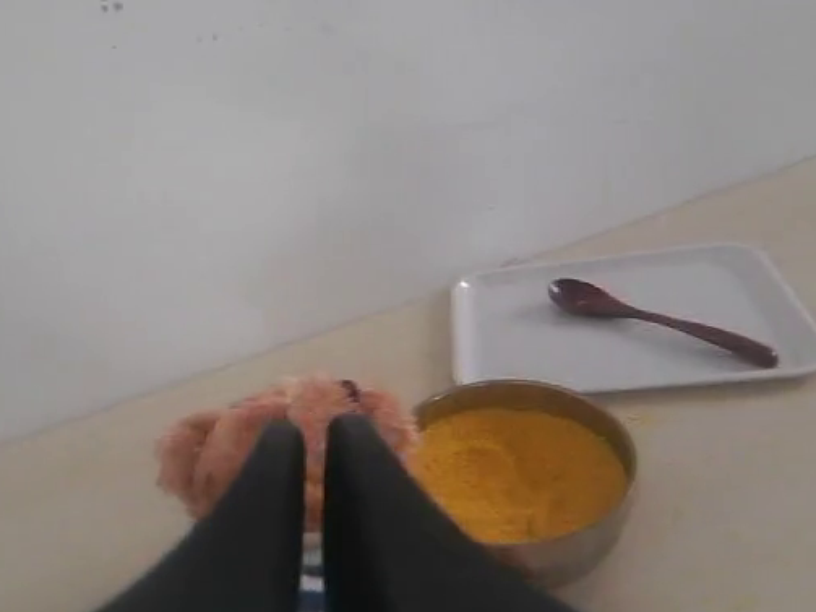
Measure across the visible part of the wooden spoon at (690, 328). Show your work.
Actual size ≈ 18.4 cm
Endpoints: (549, 289), (776, 353)
Apparent size = sqrt((776 - 549)^2 + (353 - 289)^2) = 236 px
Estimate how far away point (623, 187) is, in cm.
80.1
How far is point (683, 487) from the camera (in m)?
0.50
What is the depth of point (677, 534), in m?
0.47
